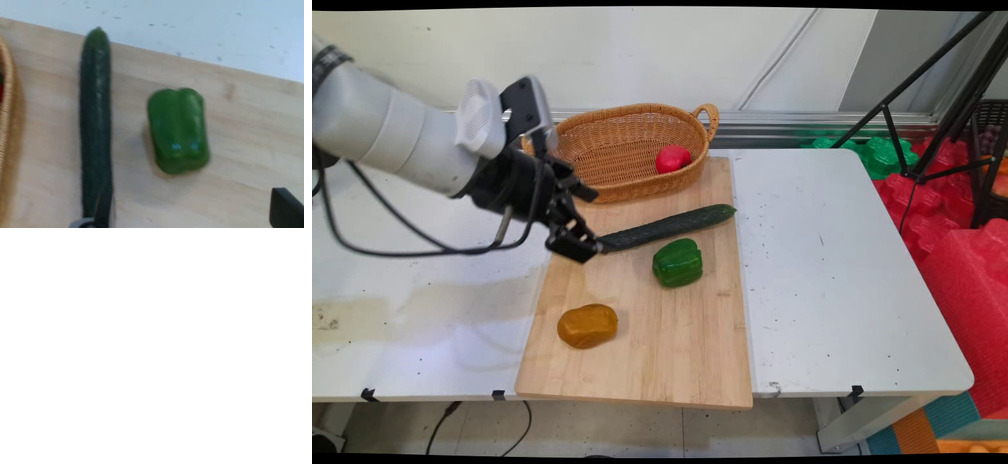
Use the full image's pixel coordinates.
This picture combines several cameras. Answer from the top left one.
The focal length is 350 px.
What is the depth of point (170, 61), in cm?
46.0
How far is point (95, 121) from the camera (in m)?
0.401
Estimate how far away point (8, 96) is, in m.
0.384
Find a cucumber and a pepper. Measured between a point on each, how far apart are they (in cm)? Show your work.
Cucumber: at (96, 123), depth ≈ 40.0 cm
Pepper: at (178, 130), depth ≈ 35.4 cm
Gap across the image ≈ 8.7 cm
Depth gap = 40.0 − 35.4 = 4.6 cm
Total distance = √(gap across the image² + depth gap²) = √(8.7² + 4.6²) = 9.8 cm
